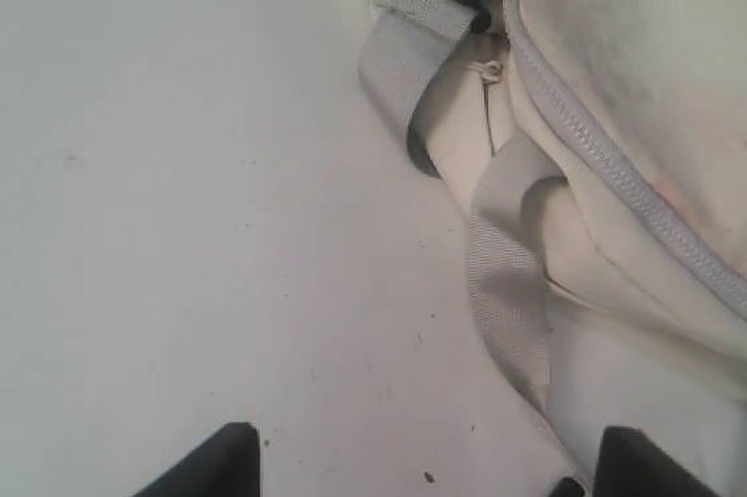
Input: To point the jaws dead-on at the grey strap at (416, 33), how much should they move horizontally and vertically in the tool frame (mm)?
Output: 6 millimeters to the left, 77 millimeters up
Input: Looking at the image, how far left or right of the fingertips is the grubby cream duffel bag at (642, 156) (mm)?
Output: 103 millimeters to the right
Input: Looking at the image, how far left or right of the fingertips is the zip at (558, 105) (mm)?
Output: 60 millimeters to the right
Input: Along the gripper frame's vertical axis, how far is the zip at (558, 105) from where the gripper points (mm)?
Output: 45 millimeters up
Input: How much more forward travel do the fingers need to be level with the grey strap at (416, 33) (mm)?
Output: 269 millimeters
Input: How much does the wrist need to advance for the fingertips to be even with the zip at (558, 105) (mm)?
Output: 217 millimeters
